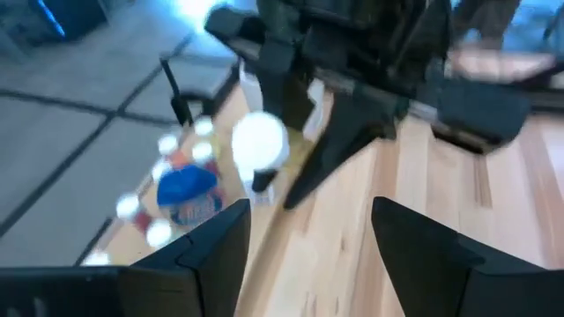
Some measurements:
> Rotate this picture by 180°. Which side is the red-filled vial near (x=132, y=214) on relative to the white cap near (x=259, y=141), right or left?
right
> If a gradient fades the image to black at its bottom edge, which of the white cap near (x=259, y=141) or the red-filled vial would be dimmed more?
the red-filled vial
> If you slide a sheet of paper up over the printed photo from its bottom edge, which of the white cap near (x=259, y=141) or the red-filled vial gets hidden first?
the red-filled vial
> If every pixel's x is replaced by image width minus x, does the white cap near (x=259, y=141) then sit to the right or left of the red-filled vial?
left
